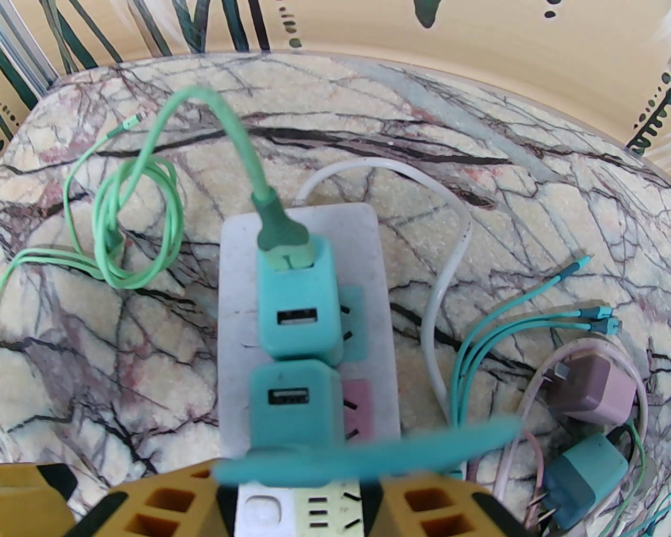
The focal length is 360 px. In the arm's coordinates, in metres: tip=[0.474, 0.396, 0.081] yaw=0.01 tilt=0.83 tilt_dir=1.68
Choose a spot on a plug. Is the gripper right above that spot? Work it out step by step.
Plug: pixel (299, 302)
Spot straight below the gripper: (310, 447)
Error right in the picture: about -0.004 m
Error up in the picture: about 0.044 m
Picture right, in the arm's axes = (cos(yaw), sin(yaw)) = (cos(0.01), sin(0.01)) = (1.000, 0.010)
Picture up, in the arm's axes = (-sin(yaw), cos(yaw)) = (-0.010, 1.000)
Move = error right * picture right + error up * picture up = -0.004 * (1.000, 0.010) + 0.044 * (-0.010, 1.000) = (-0.004, 0.044) m
Goal = tip + move = (0.474, 0.396) + (-0.004, 0.044) = (0.470, 0.440) m
Length of the move = sqrt((-0.004)^2 + 0.044^2) = 0.044 m
Lined up (within 0.02 m)? 0.044 >= 0.02, so no
